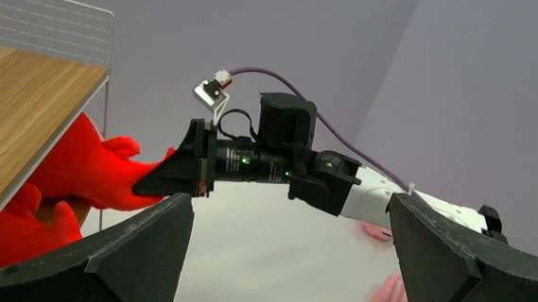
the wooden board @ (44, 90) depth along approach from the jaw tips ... 202 millimeters
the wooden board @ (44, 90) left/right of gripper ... left
